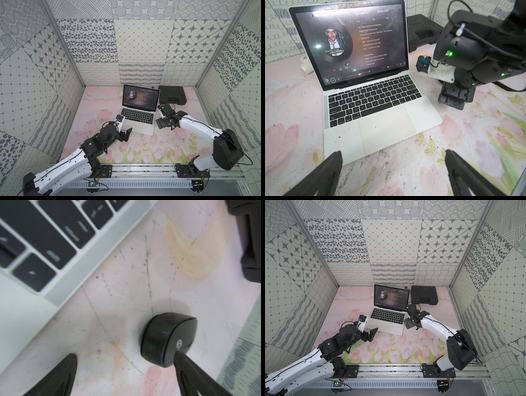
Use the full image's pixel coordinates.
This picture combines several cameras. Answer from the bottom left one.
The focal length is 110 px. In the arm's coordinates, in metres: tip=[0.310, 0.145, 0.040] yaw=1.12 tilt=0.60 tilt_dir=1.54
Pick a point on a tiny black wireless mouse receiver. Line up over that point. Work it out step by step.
Tiny black wireless mouse receiver: pixel (160, 339)
Going straight down, the gripper lands at: (112, 342)
Offset right in the image: about 0.042 m
Offset up in the image: about 0.006 m
Image right, in the arm's axes = (cos(yaw), sin(yaw)) = (cos(1.12), sin(1.12)) = (0.436, 0.900)
Image up, in the arm's axes = (-sin(yaw), cos(yaw)) = (-0.900, 0.436)
Move = offset right * image right + offset up * image up = 0.042 * (0.436, 0.900) + 0.006 * (-0.900, 0.436) = (0.013, 0.040) m
Goal = tip + move = (0.310, 0.145) + (0.013, 0.040) = (0.323, 0.185) m
Length of the move = sqrt(0.013^2 + 0.040^2) = 0.042 m
Lined up before moving (within 0.02 m)? 0.042 >= 0.02, so no
